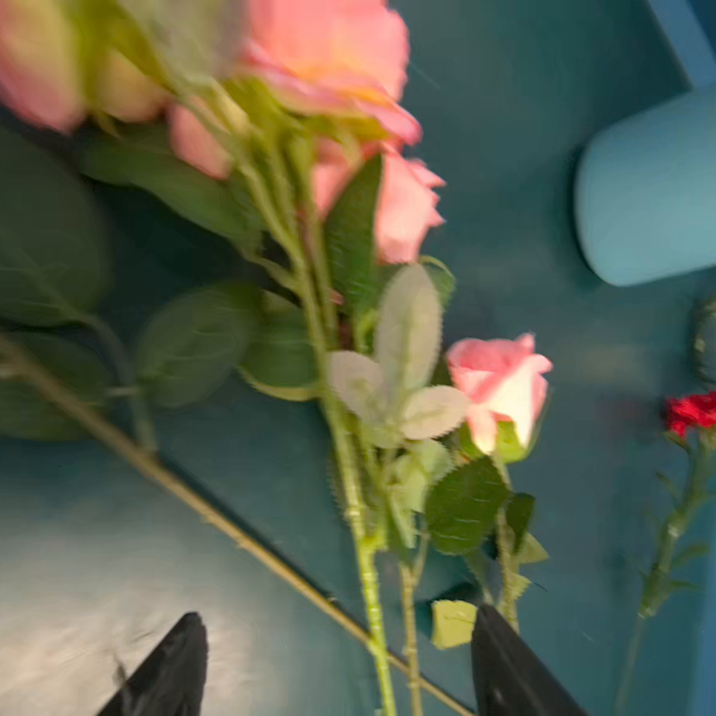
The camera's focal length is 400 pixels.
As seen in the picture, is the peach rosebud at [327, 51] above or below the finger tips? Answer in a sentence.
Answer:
The peach rosebud at [327, 51] appears above the finger tips in the picture.
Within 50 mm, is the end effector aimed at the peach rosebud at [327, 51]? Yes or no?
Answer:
No.
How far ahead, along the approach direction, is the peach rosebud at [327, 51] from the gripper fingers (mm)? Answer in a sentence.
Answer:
Depth-wise, along the approach, the peach rosebud at [327, 51] lies in front of the fingers by 68 mm.
